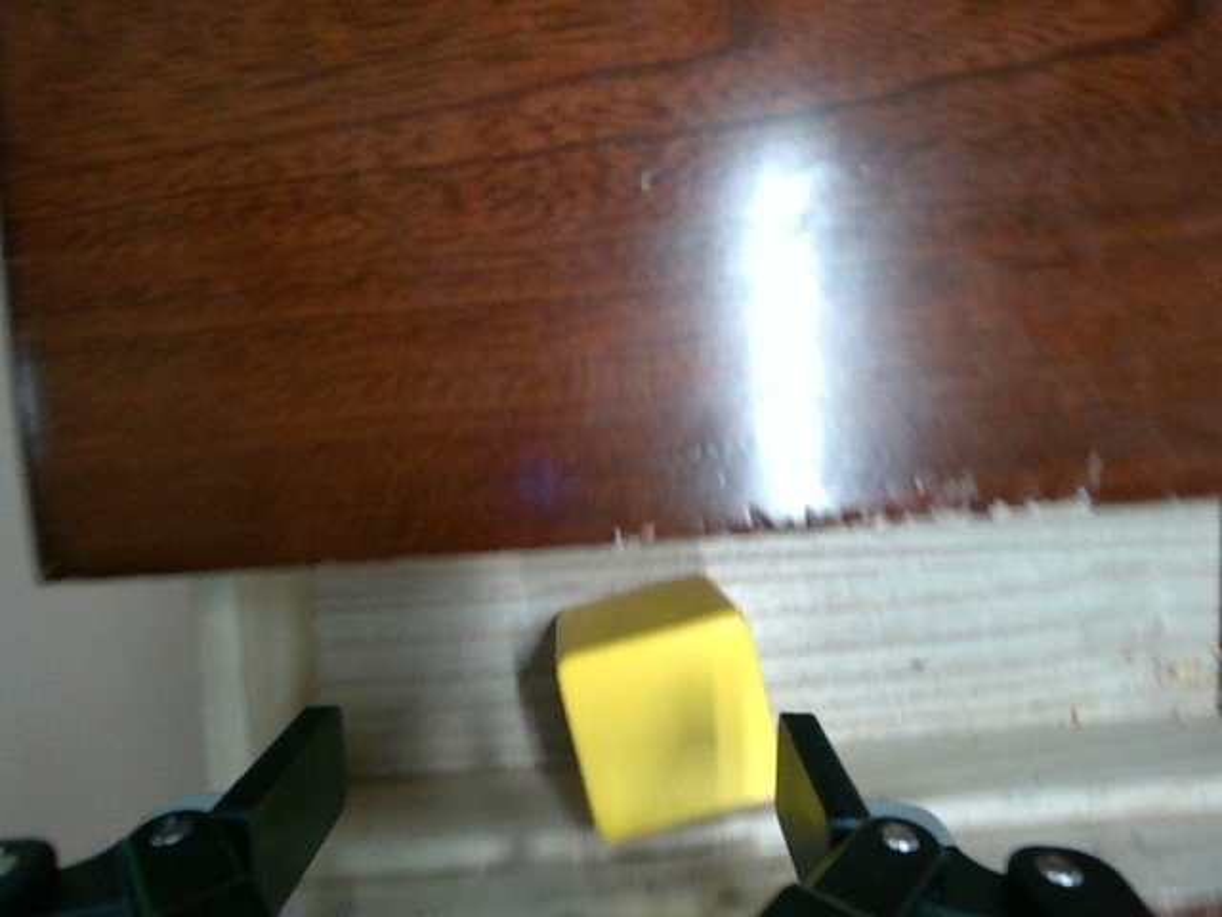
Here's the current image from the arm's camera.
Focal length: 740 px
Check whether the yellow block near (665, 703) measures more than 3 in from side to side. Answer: No.
